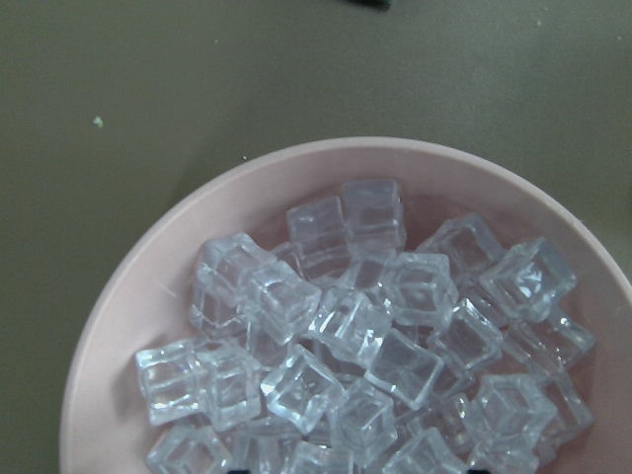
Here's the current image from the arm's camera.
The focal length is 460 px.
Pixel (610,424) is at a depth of 0.170 meters.
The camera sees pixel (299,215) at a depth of 0.194 meters.
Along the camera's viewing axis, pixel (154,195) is 0.250 meters out.
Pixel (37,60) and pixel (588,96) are 0.308 meters apart.
